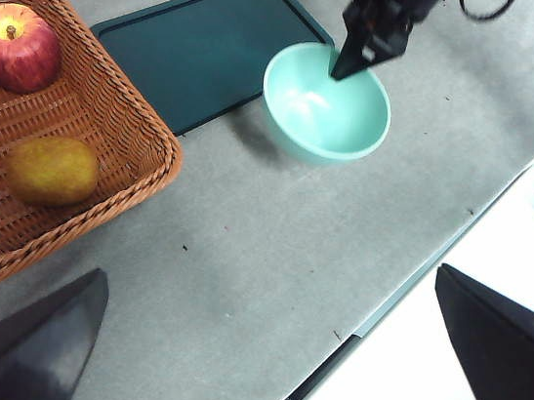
If this image were projected onto a see-through screen, is the apple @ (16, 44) on the right or left for viewers on the projector's side?
left
After a quarter turn to the right, which edge would the apple be closer to, the bottom or top?
top
